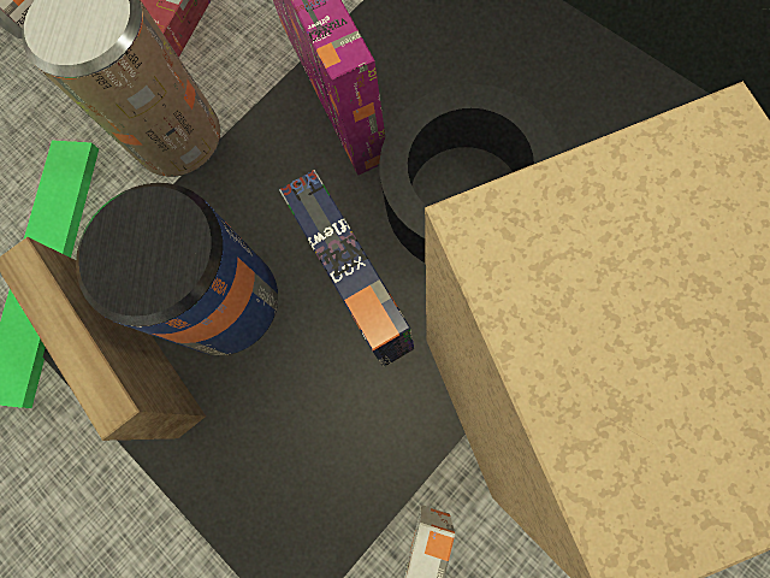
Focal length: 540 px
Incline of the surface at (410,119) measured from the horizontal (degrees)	0°
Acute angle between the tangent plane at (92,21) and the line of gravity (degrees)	90°
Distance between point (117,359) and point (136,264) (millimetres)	61 mm
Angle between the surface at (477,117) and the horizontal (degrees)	90°
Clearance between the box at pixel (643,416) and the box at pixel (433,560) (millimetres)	27 mm
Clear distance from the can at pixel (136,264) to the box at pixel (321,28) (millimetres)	89 mm
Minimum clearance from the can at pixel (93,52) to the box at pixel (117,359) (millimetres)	80 mm
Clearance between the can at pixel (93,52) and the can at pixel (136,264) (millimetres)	63 mm
